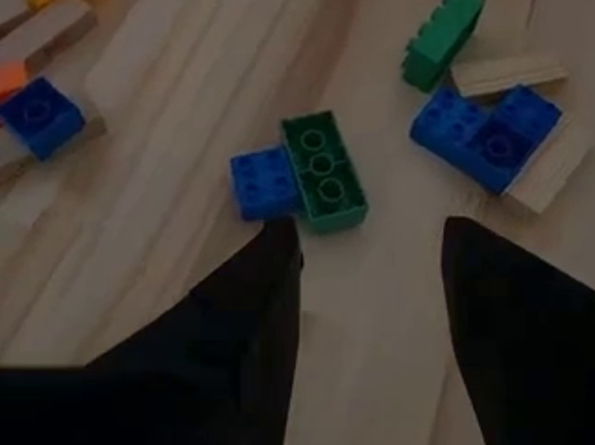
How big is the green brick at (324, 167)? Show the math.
True span ≈ 6.8 cm
Edge pixels: (311, 114), (340, 229)
Apparent span = √((340 - 311)² + (229 - 114)²) = 119 px
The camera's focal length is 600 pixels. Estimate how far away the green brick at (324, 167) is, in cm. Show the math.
Depth = focal length × true span / apparent span = 600 × 6.8 / 119 = 34.3 cm
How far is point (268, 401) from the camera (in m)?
0.075
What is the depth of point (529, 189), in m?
0.329
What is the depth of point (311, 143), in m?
0.338
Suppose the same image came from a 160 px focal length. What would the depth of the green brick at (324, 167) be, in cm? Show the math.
Depth = focal length × true span / apparent span = 160 × 6.8 / 119 = 9.1 cm
